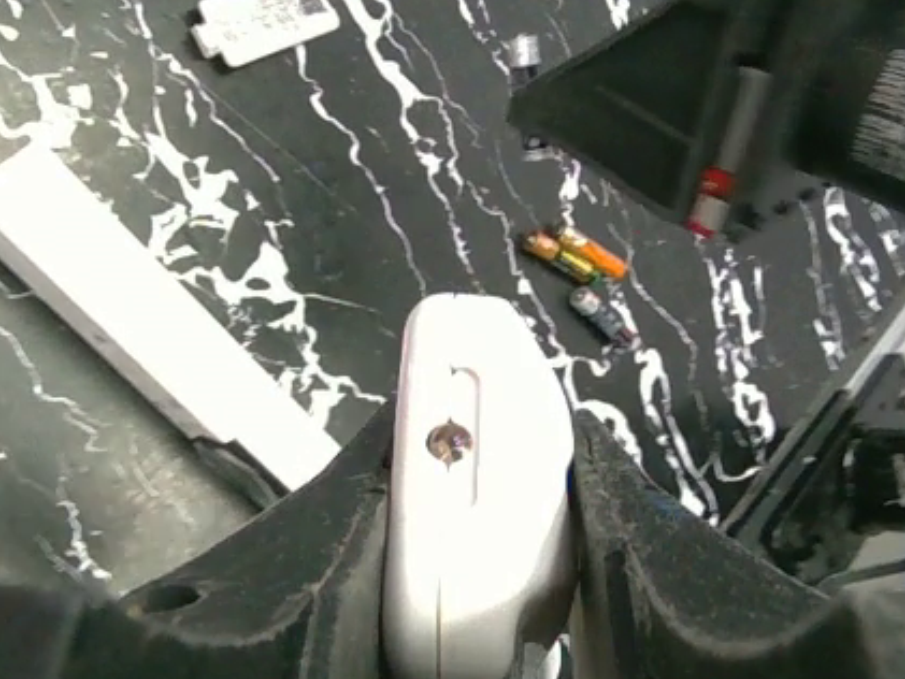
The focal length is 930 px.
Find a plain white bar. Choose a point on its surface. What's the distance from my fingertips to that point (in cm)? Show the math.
Where the fingertips would meet: pixel (488, 418), depth ≈ 14.9 cm
Plain white bar: pixel (29, 211), depth ≈ 24.8 cm
Ahead = object depth − fingertip depth = 24.8 − 14.9 = 9.9 cm
Right of the fingertips ≈ -12.5 cm
Down from the fingertips ≈ -4.3 cm
Straight-line distance = √(ahead² + right² + down²) = √(9.9² + (-12.5)² + (-4.3)²) = 16.5 cm
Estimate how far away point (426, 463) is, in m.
0.103
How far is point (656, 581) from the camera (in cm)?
7.9
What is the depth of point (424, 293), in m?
0.371
